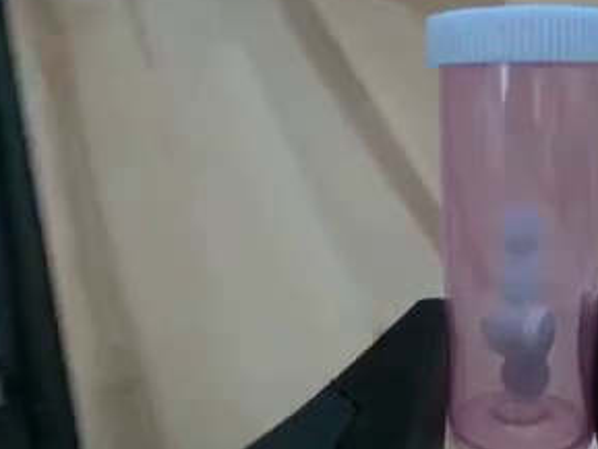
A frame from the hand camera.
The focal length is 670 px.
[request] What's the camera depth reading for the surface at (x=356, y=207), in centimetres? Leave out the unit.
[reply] 26.5
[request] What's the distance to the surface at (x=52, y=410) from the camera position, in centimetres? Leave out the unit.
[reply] 23.7
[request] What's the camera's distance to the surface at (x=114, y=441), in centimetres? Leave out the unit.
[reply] 22.9
